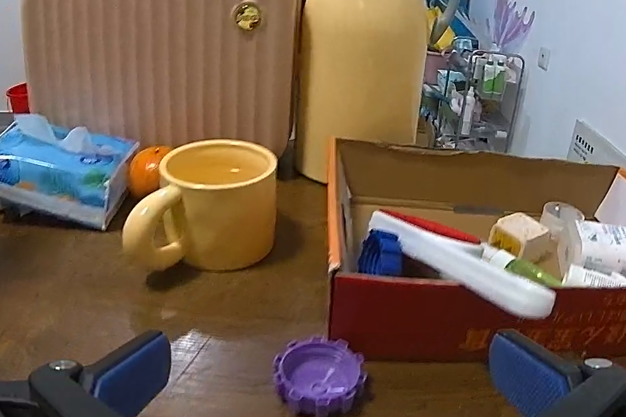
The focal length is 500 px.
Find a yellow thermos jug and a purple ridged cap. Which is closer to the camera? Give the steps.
Yellow thermos jug: pixel (368, 46), depth: about 48.6 cm
Purple ridged cap: pixel (319, 376), depth: about 30.4 cm
Depths: 30.4 < 48.6
Closer to the camera: purple ridged cap
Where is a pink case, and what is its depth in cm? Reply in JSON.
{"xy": [160, 53], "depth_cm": 47.1}
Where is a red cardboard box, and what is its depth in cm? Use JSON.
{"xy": [423, 320], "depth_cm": 30.3}
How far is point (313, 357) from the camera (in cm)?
30.8
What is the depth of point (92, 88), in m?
0.48
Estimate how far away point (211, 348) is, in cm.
32.2
